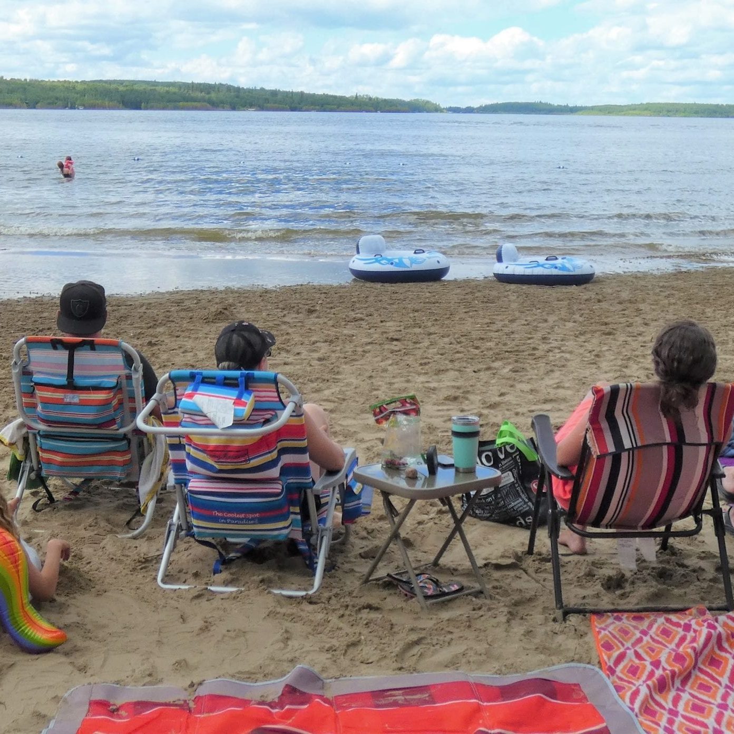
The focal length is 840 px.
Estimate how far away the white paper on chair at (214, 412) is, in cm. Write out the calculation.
Endpoints: (194, 402), (233, 402)
Physical span ≈ 14.2 cm
Span in the image = 233 - 194 = 39 px
Depth = focal length * physical span / span in the image = 840 * 14.2 / 39 = 305.8 cm
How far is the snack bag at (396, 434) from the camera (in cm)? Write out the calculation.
Endpoints: (397, 397), (397, 469)
Physical span ≈ 29.5 cm
Span in the image = 469 - 397 = 72 px
Depth = focal length * physical span / span in the image = 840 * 29.5 / 72 = 344.2 cm
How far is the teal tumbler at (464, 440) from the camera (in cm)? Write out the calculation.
Endpoints: (465, 415), (465, 473)
Physical span ≈ 22.4 cm
Span in the image = 473 - 415 = 58 px
Depth = focal length * physical span / span in the image = 840 * 22.4 / 58 = 324.4 cm
